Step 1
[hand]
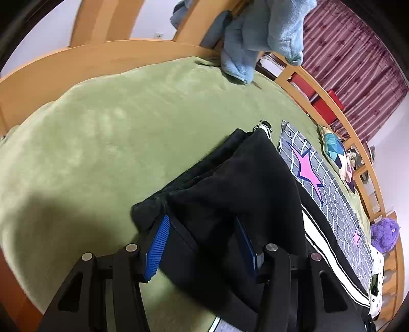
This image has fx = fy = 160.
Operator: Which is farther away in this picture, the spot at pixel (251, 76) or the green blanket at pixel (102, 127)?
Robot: the spot at pixel (251, 76)
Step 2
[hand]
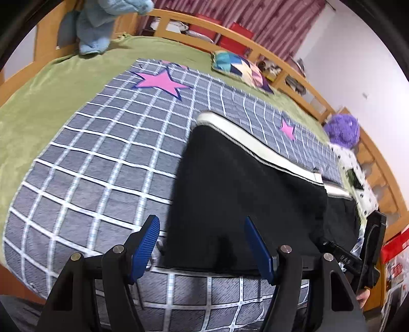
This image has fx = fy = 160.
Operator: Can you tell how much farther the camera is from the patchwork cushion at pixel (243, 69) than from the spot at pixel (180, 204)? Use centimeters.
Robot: 47.1 centimeters
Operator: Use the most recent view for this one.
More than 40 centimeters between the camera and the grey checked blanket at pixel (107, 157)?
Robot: no
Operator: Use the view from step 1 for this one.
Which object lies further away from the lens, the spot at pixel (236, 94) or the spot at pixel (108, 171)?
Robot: the spot at pixel (236, 94)
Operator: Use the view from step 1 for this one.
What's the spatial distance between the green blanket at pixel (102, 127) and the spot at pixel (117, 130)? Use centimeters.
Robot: 1.7 centimeters
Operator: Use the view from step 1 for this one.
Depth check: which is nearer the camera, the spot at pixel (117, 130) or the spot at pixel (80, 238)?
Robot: the spot at pixel (80, 238)
